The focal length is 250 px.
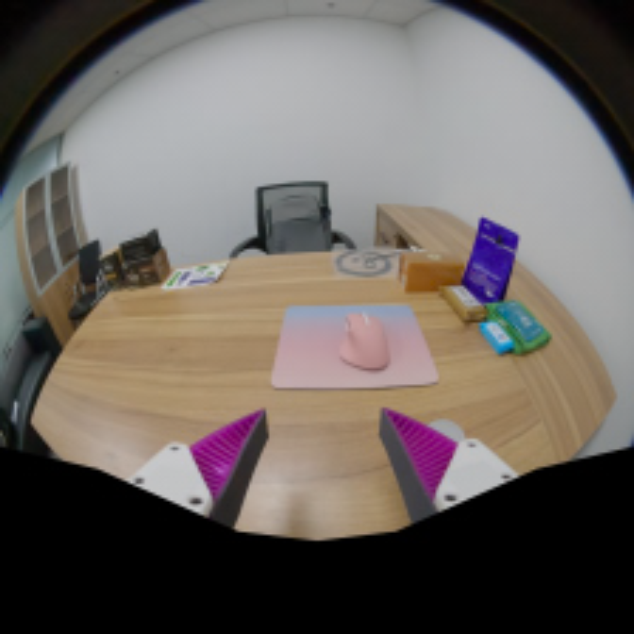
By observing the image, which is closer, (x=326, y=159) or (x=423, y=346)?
(x=423, y=346)

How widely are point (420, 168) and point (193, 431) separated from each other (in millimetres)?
1953

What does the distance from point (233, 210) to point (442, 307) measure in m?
1.657

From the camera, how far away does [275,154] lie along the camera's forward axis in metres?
1.429

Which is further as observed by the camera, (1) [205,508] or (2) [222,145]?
(2) [222,145]

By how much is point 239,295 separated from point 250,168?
4.509 feet

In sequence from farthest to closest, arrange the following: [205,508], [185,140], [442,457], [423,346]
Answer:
[185,140] > [423,346] > [442,457] > [205,508]

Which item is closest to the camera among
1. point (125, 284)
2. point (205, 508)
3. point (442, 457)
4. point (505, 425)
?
point (205, 508)

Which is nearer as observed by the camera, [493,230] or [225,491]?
[225,491]

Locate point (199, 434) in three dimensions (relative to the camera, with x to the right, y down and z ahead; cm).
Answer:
(-16.3, 16.3, 28.5)

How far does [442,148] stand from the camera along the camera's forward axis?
3.911 feet

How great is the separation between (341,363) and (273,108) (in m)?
1.743

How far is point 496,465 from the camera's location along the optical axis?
6.4cm

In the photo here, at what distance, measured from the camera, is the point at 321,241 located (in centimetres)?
123.2

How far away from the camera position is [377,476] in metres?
0.237

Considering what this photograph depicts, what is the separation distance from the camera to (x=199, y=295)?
586 millimetres

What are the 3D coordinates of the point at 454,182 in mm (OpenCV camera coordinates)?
(840, -822, 1181)

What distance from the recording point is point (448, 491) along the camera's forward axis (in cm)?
6.0

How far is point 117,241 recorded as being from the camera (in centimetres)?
166.7

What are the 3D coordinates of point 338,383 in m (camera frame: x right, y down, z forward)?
(0.030, 0.098, 0.352)

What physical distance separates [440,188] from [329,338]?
157.0cm

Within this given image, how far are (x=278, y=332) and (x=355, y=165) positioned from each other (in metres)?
1.534

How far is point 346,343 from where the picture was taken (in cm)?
39.3
